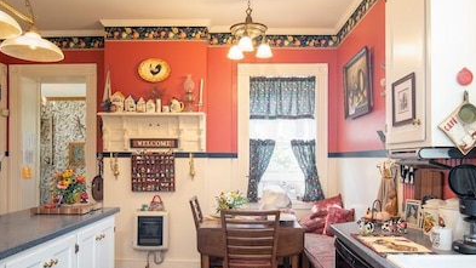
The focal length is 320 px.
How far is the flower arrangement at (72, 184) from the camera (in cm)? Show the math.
Edges: (68, 167), (68, 204)
Actual size ≈ 29.3 cm
Apparent size = 204 − 167 = 37 px
Distance = focal length × actual size / apparent size = 320 × 29.3 / 37 = 253.4 cm
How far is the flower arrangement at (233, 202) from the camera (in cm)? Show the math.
Edges: (216, 206), (247, 200)
Actual size ≈ 30.2 cm
Apparent size = √((247 − 216)² + (206 − 200)²) = 32 px
Distance = focal length × actual size / apparent size = 320 × 30.2 / 32 = 302.0 cm
